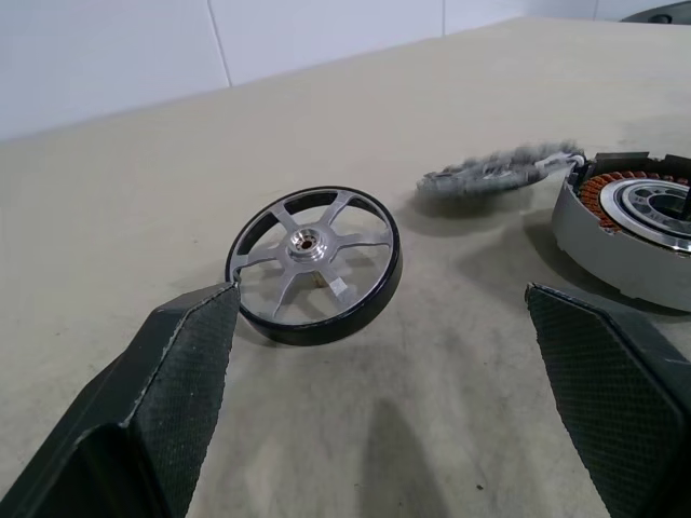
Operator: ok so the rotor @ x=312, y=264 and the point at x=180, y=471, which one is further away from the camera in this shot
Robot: the rotor @ x=312, y=264
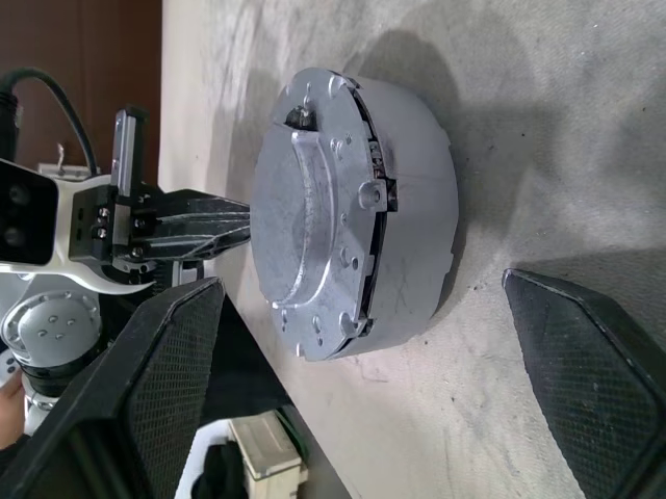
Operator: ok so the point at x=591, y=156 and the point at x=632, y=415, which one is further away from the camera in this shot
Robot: the point at x=591, y=156
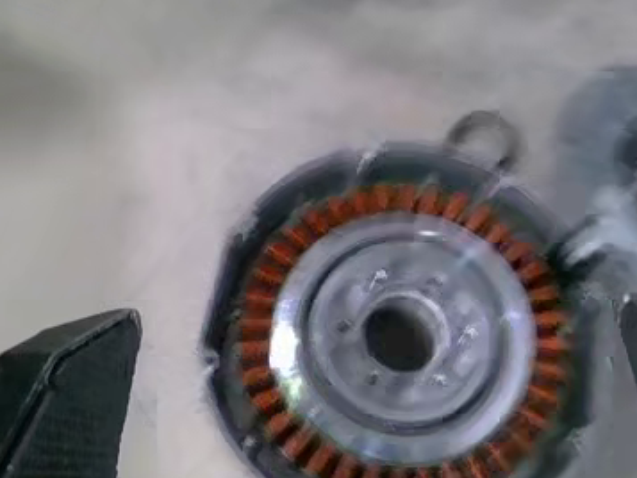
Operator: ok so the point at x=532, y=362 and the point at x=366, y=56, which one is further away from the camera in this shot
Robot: the point at x=366, y=56
